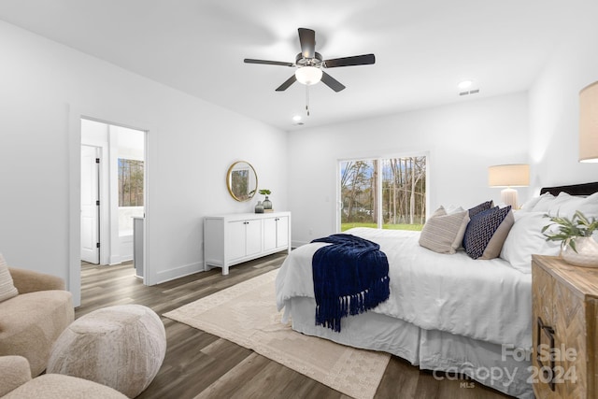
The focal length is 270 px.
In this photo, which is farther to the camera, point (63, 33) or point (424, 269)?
point (63, 33)

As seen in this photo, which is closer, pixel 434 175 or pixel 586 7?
pixel 586 7

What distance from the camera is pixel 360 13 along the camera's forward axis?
2193mm

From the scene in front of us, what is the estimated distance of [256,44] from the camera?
2635mm

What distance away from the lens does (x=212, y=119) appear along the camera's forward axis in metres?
4.29

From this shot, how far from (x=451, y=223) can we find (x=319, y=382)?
156 centimetres

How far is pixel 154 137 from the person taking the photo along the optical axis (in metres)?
3.46

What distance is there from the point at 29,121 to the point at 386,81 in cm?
386

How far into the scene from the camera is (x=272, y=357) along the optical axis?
1.87 meters

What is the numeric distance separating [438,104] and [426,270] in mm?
3540

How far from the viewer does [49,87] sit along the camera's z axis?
256cm

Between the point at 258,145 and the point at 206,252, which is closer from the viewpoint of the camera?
the point at 206,252

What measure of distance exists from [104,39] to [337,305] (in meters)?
3.21

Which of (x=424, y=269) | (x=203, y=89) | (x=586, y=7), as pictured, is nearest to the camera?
(x=424, y=269)

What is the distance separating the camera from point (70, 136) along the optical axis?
8.80ft

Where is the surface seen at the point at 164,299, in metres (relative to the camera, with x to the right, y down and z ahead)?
(-1.48, 1.11, 2.94)

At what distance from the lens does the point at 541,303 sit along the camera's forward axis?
1.22 m

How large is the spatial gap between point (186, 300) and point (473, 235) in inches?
111

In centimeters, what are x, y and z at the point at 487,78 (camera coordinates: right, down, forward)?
(239, -154, 337)

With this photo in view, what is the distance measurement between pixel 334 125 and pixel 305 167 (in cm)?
108

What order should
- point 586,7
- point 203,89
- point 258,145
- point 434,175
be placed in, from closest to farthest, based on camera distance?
point 586,7 → point 203,89 → point 434,175 → point 258,145

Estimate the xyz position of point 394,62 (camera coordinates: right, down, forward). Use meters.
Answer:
(1.08, -1.54, 2.98)

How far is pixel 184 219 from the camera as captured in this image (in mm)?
3852
